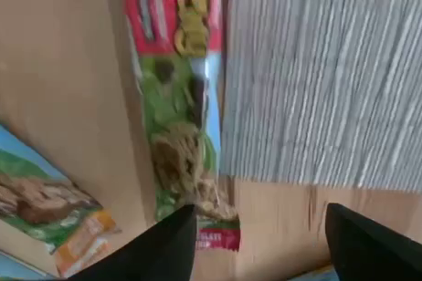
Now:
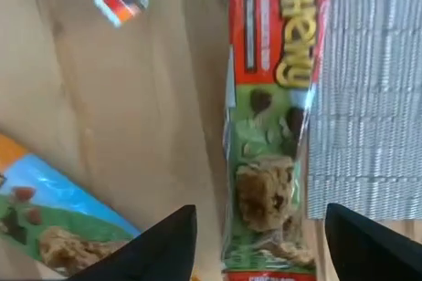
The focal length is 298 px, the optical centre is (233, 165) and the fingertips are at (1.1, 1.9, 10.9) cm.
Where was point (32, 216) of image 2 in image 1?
out of view
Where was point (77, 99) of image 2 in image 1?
out of view
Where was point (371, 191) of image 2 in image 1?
[279, 154]
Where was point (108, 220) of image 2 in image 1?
[21, 155]
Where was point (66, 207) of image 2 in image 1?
out of view
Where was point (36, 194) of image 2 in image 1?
out of view
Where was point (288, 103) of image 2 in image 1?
[189, 73]
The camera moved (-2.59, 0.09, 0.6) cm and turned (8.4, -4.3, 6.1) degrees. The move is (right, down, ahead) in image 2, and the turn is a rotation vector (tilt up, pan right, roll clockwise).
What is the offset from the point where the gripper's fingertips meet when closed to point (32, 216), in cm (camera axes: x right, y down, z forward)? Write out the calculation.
In image 1: out of view, so can't triangulate
Depth by eye ≈ 11.5 cm
Right of the camera = (x − centre x) × depth / focal length = (32 − 233) × 11.5 / 298 = -7.8 cm
Down from the camera = (y − centre y) × depth / focal length = (216 − 165) × 11.5 / 298 = 2.0 cm
Offset = (right, down, depth) − fingertips = (-7.8, 2.0, 11.5) − (1.1, 1.9, 10.9) = (-8.9, 0.1, 0.6) cm
Between the fingers? no
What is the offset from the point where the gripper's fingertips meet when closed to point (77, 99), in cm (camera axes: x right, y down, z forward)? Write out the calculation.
In image 1: out of view, so can't triangulate
Depth by eye ≈ 11.5 cm
Right of the camera = (x − centre x) × depth / focal length = (77 − 233) × 11.5 / 298 = -6.0 cm
Down from the camera = (y − centre y) × depth / focal length = (99 − 165) × 11.5 / 298 = -2.5 cm
Offset = (right, down, depth) − fingertips = (-6.0, -2.5, 11.5) − (1.1, 1.9, 10.9) = (-7.1, -4.4, 0.6) cm
Between the fingers? no
